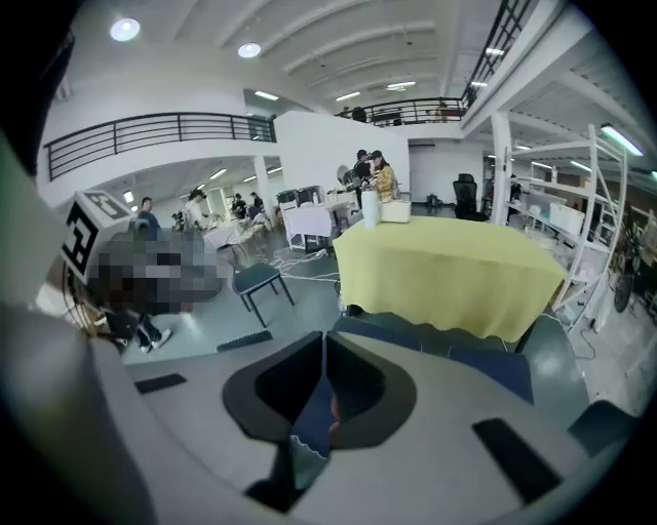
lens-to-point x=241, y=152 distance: 12.0ft.
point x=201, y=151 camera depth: 8.8ft.
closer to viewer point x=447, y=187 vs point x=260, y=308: Point x=260, y=308.
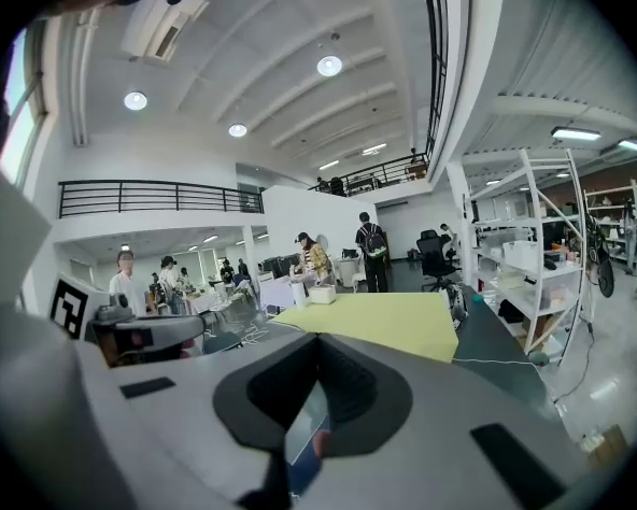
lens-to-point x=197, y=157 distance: 13.4ft.
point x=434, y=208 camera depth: 17.3ft.
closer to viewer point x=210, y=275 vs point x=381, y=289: Point x=381, y=289.
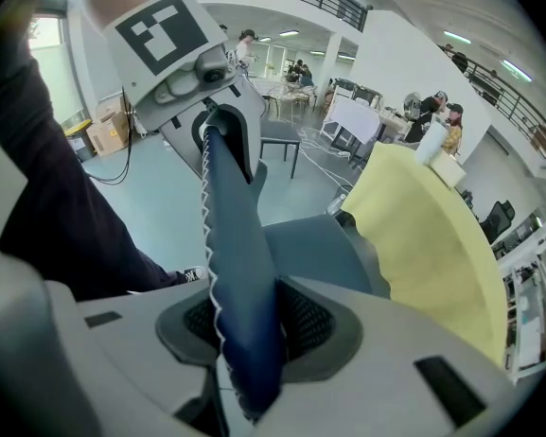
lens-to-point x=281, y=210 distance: 3.9ft.
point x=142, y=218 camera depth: 3.0ft.
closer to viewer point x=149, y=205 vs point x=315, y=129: Point x=149, y=205.
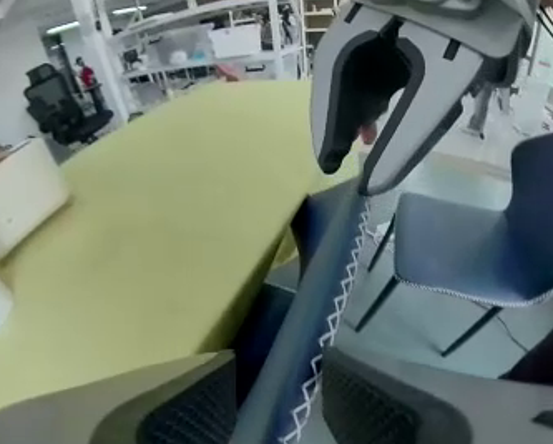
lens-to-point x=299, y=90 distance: 2.6ft.
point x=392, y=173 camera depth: 0.4ft.
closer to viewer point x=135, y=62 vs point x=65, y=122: Point x=65, y=122.
